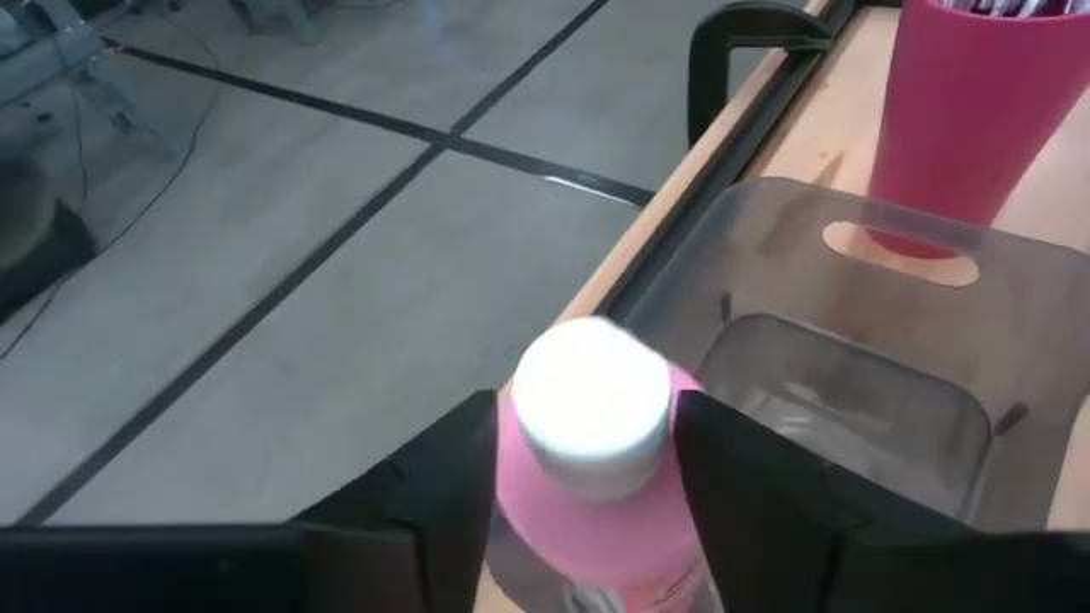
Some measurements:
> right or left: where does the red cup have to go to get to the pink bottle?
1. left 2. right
1
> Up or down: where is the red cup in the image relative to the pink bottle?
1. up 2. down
1
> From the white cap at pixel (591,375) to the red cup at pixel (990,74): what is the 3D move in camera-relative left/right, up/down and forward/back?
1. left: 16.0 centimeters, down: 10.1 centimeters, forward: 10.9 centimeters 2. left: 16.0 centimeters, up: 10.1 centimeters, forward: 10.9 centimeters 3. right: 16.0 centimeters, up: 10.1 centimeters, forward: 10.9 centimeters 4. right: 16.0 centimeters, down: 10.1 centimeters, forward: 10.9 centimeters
3
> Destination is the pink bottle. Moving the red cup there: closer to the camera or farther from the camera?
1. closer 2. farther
1
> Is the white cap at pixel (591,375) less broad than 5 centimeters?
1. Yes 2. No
1
